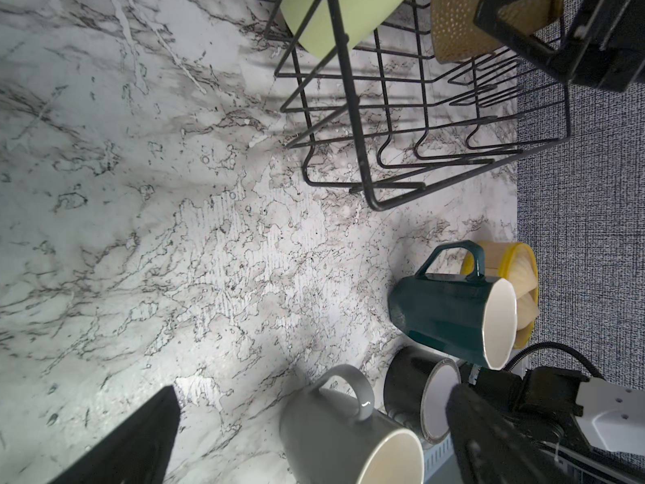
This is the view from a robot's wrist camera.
Lining my fingers up with the grey mug at (331,427) takes a sideways move of 0.7 inches right.
With respect to the gripper tips, the lateral displacement of the dark teal mug at (445,313) is 5.4 inches right.
To be level with the grey mug at (331,427), the gripper must still advance 2.4 inches.
